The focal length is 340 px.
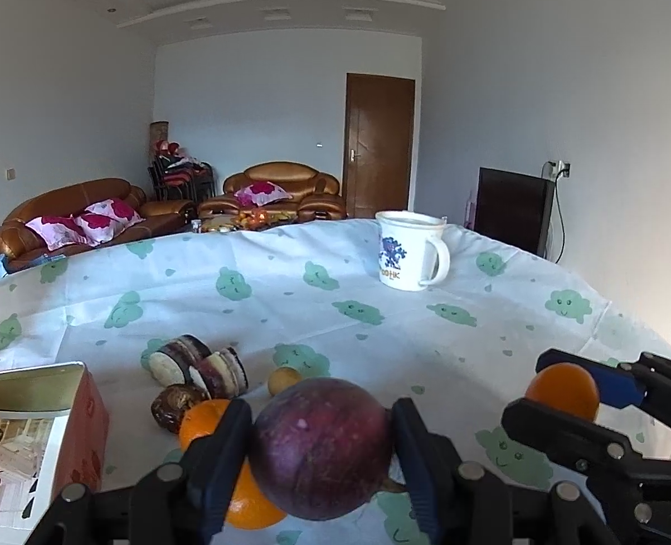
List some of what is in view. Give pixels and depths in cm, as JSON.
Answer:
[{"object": "purple fruit", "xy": [322, 449], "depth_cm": 8.8}]

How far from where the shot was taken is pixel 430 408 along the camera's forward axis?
0.780 ft

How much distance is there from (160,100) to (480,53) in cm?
394.7

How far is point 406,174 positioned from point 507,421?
4.52 metres

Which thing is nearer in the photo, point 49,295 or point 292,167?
point 49,295

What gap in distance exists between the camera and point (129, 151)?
3437 millimetres

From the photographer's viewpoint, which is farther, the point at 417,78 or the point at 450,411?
the point at 417,78

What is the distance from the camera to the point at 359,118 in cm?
408.4

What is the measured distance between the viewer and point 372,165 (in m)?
4.28

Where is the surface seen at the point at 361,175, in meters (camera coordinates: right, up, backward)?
(0.340, 1.264, -4.317)

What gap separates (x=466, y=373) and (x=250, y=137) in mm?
4388

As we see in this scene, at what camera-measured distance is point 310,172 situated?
3.89 m

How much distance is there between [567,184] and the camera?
4.411 feet

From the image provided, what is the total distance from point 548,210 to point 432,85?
9.787 ft

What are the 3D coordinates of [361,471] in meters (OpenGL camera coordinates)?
(0.008, -0.058, -0.088)

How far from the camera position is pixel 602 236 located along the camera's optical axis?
1105 millimetres

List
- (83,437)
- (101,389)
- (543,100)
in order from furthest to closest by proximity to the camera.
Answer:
(543,100) → (101,389) → (83,437)

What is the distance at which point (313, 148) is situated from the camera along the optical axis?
13.675 ft
